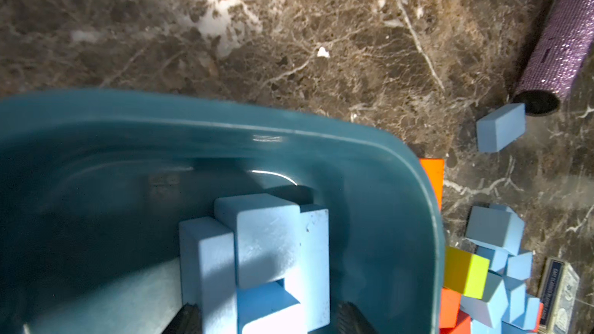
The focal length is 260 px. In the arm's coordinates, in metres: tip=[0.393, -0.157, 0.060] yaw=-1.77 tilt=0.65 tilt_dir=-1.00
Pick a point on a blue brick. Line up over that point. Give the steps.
Blue brick: pixel (272, 328)
Where the gripper would land: (245, 292)
Gap right in the picture ≈ 0.009 m
Gap up in the picture ≈ -0.014 m
Picture right, in the arm's axes = (cos(yaw), sin(yaw)) = (cos(-1.77), sin(-1.77)) = (-0.198, -0.980)
Picture up, in the arm's axes = (-sin(yaw), cos(yaw)) = (0.980, -0.198)
Move = gap right * picture right + gap up * picture up = 0.009 * (-0.198, -0.980) + (-0.014) * (0.980, -0.198) = (-0.016, -0.006) m
New position = tip + move = (0.393, -0.157) + (-0.016, -0.006) = (0.377, -0.163) m
Distance to move = sqrt((-0.016)^2 + (-0.006)^2) = 0.017 m
Lined up already (within 0.02 m)? 0.017 < 0.02, so yes
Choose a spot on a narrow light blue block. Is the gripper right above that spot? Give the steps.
Narrow light blue block: pixel (500, 127)
Where the gripper would land: (245, 292)
Gap right in the picture ≈ 0.254 m
Gap up in the picture ≈ 0.080 m
Picture right, in the arm's axes = (cos(yaw), sin(yaw)) = (cos(-1.77), sin(-1.77)) = (-0.198, -0.980)
Picture up, in the arm's axes = (-sin(yaw), cos(yaw)) = (0.980, -0.198)
Move = gap right * picture right + gap up * picture up = 0.254 * (-0.198, -0.980) + 0.080 * (0.980, -0.198) = (0.028, -0.265) m
New position = tip + move = (0.393, -0.157) + (0.028, -0.265) = (0.421, -0.422) m
Distance to move = sqrt(0.028^2 + (-0.265)^2) = 0.266 m
Lined up (within 0.02 m)? 0.266 >= 0.02, so no
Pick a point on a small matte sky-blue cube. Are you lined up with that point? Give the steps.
Small matte sky-blue cube: pixel (495, 228)
Where the gripper would land: (245, 292)
Gap right in the picture ≈ 0.243 m
Gap up in the picture ≈ -0.004 m
Picture right, in the arm's axes = (cos(yaw), sin(yaw)) = (cos(-1.77), sin(-1.77)) = (-0.198, -0.980)
Picture up, in the arm's axes = (-sin(yaw), cos(yaw)) = (0.980, -0.198)
Move = gap right * picture right + gap up * picture up = 0.243 * (-0.198, -0.980) + (-0.004) * (0.980, -0.198) = (-0.052, -0.237) m
New position = tip + move = (0.393, -0.157) + (-0.052, -0.237) = (0.341, -0.394) m
Distance to move = sqrt((-0.052)^2 + (-0.237)^2) = 0.243 m
Lined up (within 0.02 m)? 0.243 >= 0.02, so no
